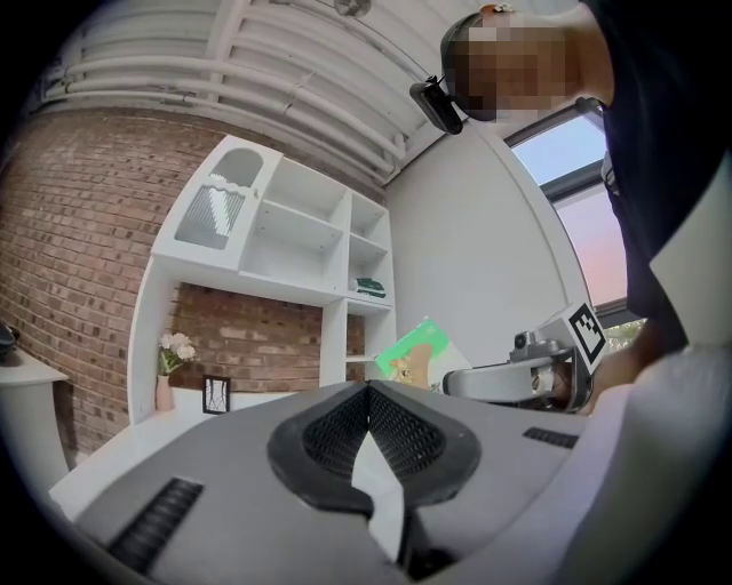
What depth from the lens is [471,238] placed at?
94.3 centimetres

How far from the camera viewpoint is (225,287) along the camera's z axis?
1.983 ft

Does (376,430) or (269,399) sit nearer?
(376,430)

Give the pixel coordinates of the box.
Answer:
(418, 354)

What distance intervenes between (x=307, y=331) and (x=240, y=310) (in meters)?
0.356

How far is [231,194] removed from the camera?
509 millimetres

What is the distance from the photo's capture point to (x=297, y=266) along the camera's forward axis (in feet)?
2.892

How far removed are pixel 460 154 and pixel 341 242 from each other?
125.2 centimetres

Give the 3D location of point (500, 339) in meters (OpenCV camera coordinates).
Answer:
(0.652, 0.236, 0.722)

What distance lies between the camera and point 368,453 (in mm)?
477

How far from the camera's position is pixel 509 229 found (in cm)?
76.6

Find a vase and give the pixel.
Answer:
(165, 394)

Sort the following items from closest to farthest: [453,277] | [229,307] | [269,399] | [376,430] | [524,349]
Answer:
[376,430]
[524,349]
[269,399]
[229,307]
[453,277]

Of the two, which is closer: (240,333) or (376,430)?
(376,430)

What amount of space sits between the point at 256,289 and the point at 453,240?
1.139m

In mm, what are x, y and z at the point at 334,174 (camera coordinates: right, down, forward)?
(-310, -1078, 1379)

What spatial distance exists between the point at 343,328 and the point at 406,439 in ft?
2.130

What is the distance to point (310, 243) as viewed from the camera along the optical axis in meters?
0.907

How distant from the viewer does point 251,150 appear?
1.913 ft
